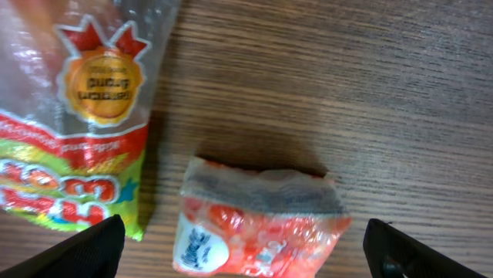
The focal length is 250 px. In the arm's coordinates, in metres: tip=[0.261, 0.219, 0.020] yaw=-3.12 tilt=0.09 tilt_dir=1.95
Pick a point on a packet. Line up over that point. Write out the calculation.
Packet: at (264, 220)
Where the gripper would land: (243, 228)
Error right in the image ≈ 0.008 m
Error up in the image ≈ 0.003 m
Image right, in the arm's axes = (cos(yaw), sin(yaw)) = (cos(-3.12), sin(-3.12)) = (-1.000, -0.022)
Image up, in the arm's axes = (-sin(yaw), cos(yaw)) = (0.022, -1.000)
Move = error right × image right + error up × image up = 0.008 × (-1.000, -0.022) + 0.003 × (0.022, -1.000) = (-0.008, -0.003) m
New position = tip + move = (0.261, 0.219) + (-0.008, -0.003) = (0.253, 0.216) m
Distance to move = √((-0.008)² + (-0.003)²) = 0.009 m
Lined up to begin with (within 0.02 m)? 0.009 < 0.02, so yes
